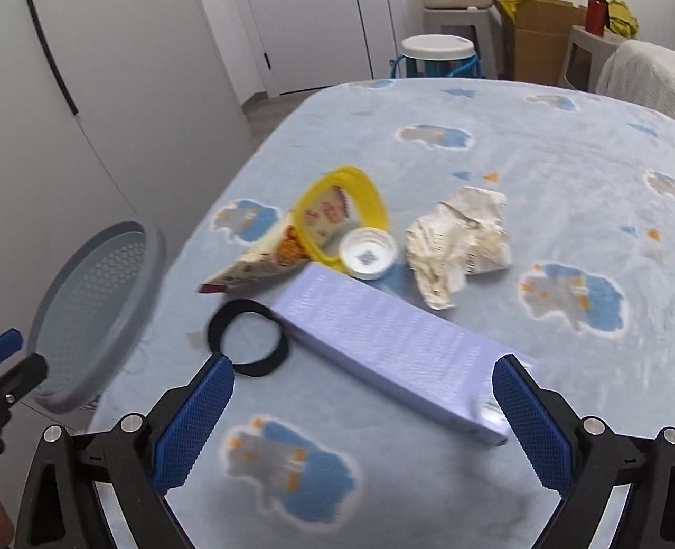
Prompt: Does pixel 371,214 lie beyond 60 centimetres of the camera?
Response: no

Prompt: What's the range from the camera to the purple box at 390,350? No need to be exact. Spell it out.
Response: sixteen centimetres

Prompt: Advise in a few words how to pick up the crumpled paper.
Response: Pinch it gently from above.

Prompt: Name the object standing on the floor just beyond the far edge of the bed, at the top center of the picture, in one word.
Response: Stool

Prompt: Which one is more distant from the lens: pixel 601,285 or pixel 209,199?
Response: pixel 209,199

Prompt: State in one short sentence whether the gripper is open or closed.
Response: The gripper is open.

